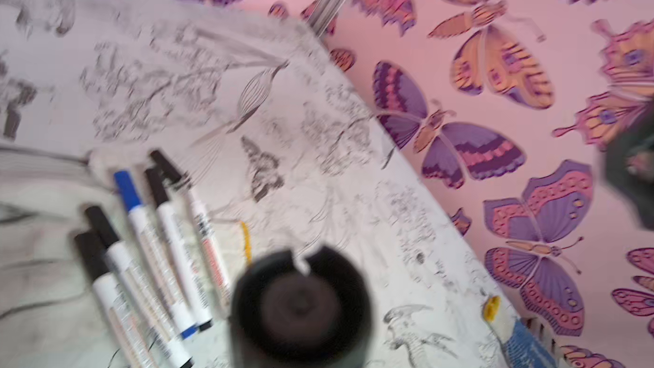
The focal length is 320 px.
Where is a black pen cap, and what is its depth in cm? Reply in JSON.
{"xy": [155, 181], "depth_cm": 27.9}
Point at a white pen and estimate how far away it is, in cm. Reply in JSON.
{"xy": [105, 284], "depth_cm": 22.6}
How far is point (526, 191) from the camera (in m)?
0.568
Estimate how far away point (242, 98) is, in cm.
44.6
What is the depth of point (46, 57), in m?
0.309
